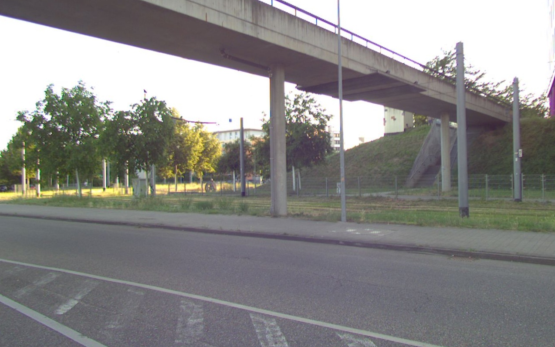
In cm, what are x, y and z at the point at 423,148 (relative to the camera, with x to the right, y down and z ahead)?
(1376, -229, 4048)

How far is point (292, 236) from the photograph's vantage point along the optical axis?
11.5 metres

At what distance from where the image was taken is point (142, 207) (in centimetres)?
2281

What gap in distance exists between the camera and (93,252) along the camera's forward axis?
9.60m

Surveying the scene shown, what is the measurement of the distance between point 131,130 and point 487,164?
26.9m

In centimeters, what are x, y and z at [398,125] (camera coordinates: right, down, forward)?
(1295, -500, 4611)

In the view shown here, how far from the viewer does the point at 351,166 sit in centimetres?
4336

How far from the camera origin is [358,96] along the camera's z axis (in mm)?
24015

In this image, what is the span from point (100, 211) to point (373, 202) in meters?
15.2

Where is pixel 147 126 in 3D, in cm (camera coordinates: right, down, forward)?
(-688, -245, 2335)

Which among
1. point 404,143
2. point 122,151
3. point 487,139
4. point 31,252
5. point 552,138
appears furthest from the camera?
point 404,143

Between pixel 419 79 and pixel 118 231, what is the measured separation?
1766cm

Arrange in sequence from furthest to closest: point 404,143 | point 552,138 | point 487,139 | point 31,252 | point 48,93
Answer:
1. point 404,143
2. point 487,139
3. point 552,138
4. point 48,93
5. point 31,252

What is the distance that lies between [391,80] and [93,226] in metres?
14.3

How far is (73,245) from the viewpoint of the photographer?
35.0 feet

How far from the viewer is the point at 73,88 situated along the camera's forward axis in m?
28.0

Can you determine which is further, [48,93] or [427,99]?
[48,93]

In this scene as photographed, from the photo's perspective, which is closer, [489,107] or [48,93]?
[48,93]

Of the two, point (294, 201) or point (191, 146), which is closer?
point (294, 201)

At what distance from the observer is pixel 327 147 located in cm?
3382

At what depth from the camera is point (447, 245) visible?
9.54 m

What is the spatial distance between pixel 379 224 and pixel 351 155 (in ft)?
107

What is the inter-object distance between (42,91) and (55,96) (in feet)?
3.40
